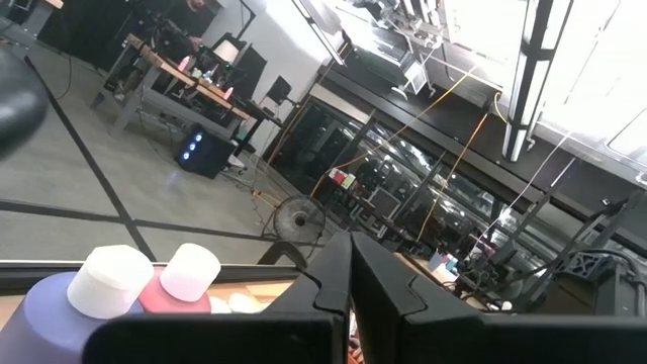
Which is the far one, pixel 347,38 or pixel 146,29? It would be pixel 347,38.
how far apart pixel 530,46 and pixel 347,38 The distance is about 10 feet.
Figure out the depth difference between pixel 298,109 and the closer pixel 530,46 That's about 10 feet.
What's the z-distance of pixel 339,74 from the camera? It's about 16 feet away.
Depth-wise, which is further back, pixel 61,128 or pixel 411,66? I'd go with pixel 411,66.
how far is pixel 146,29 from pixel 298,109 in real life ~8 feet
What's the straight distance from pixel 411,66 over to pixel 61,128? Approximately 11 feet.
